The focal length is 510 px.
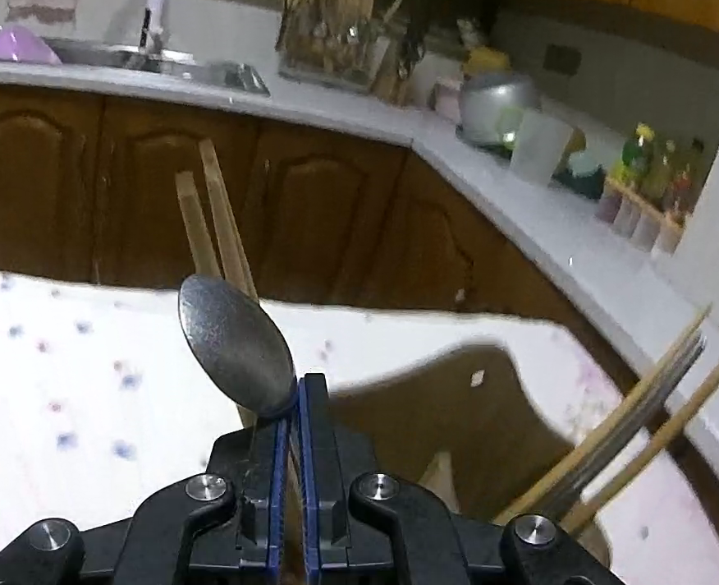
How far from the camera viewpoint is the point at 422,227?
109.5cm

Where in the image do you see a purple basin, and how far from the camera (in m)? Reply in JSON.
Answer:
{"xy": [16, 44], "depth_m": 0.919}

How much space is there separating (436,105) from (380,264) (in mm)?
647

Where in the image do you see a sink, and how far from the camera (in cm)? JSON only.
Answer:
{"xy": [148, 55], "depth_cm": 121.5}

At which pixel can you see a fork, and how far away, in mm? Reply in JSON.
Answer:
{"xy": [618, 431], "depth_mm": 198}

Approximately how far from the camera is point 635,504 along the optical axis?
1.254 ft

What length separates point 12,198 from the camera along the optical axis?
37.58 inches

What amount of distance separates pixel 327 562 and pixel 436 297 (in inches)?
37.94

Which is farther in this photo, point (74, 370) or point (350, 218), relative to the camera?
point (350, 218)

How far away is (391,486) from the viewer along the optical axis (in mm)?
79

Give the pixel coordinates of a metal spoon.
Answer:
(235, 343)

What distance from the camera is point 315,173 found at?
1155 mm

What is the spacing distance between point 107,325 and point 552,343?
0.47 m

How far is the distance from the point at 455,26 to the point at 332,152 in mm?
981

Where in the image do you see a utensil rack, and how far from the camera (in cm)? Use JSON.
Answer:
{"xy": [328, 26], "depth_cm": 130.2}

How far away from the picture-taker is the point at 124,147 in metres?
0.98

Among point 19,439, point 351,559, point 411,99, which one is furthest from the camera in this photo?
point 411,99

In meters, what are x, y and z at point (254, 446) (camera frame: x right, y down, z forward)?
(-0.019, 0.029, 0.091)

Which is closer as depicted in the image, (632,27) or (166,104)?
(166,104)

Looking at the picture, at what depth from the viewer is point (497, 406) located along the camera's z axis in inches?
7.59

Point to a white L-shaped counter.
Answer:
[361, 108]

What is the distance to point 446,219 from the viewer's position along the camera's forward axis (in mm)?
1006

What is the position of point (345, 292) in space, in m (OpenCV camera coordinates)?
(-0.036, -0.001, 1.365)
